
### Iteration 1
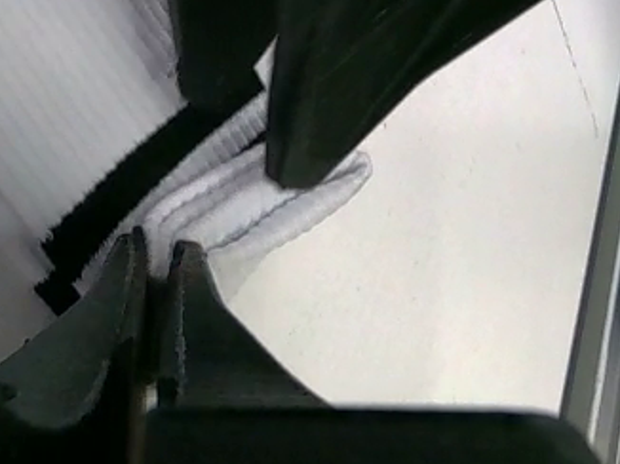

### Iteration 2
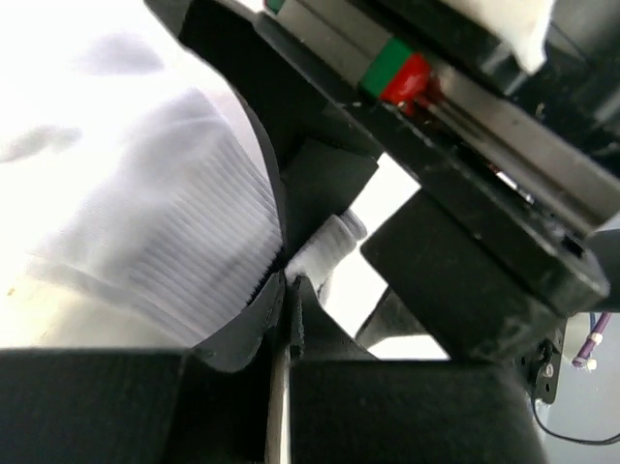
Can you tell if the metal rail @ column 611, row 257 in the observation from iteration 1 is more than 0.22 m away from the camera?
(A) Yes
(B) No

A

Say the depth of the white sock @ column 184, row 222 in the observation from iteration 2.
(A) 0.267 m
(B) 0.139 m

B


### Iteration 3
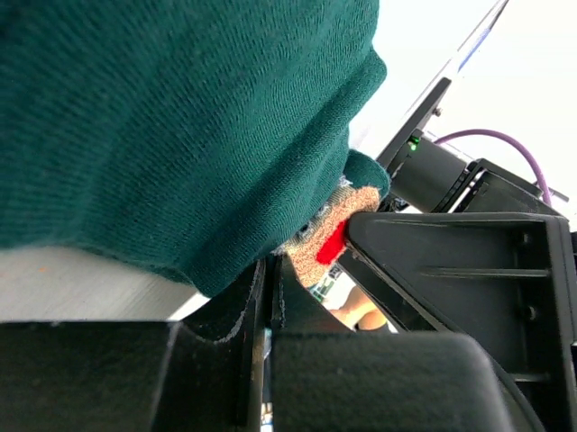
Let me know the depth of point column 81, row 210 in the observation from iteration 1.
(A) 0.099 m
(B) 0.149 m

B


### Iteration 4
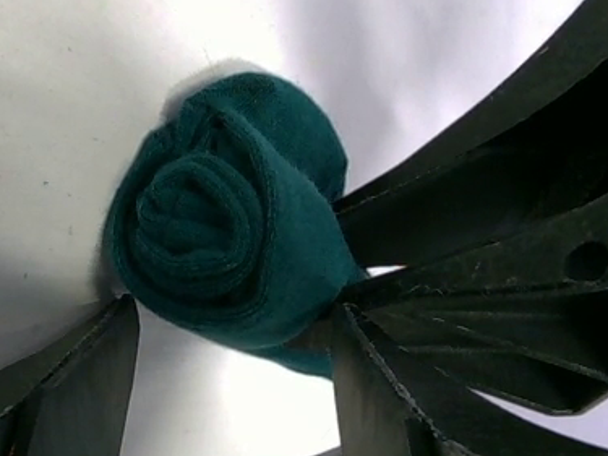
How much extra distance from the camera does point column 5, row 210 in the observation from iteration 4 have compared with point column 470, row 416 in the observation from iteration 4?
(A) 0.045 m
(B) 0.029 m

B

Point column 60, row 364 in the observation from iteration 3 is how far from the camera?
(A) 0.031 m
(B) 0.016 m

A

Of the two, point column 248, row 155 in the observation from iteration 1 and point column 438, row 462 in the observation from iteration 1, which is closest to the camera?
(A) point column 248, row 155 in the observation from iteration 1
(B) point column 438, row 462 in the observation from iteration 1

B

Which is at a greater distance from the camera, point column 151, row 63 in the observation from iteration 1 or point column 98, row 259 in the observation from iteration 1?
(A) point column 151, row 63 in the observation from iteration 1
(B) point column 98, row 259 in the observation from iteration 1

A

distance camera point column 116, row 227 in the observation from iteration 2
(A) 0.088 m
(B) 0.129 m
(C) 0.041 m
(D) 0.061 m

B

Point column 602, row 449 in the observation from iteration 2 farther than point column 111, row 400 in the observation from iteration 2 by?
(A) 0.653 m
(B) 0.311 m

B

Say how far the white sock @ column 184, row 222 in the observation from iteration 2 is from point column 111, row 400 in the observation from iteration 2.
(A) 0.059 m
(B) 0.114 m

B

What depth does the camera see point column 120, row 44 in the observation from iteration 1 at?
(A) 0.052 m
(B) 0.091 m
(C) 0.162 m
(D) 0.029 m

C

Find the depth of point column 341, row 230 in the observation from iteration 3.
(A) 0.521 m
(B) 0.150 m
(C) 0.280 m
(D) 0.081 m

B

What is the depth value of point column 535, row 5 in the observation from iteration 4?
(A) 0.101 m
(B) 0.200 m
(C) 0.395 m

C

